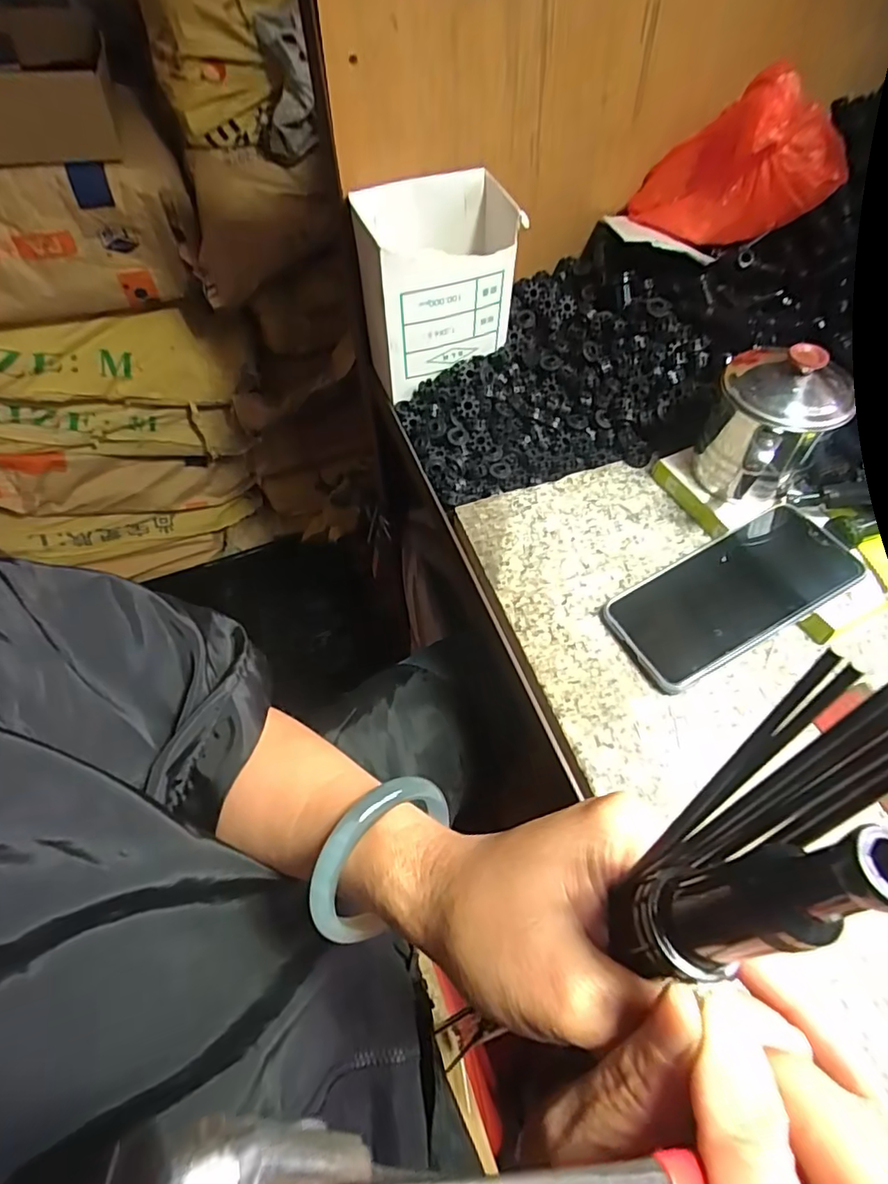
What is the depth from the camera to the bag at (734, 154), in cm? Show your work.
Opposite edges: (630, 221), (799, 75)
Actual size across the view ≈ 18.5 cm
Size in the image = √((799 - 630)² + (221 - 75)²) = 223 px
Focal length ≈ 560 px
Depth = focal length · actual size / size in the image = 560 · 18.5 / 223 = 46.5 cm
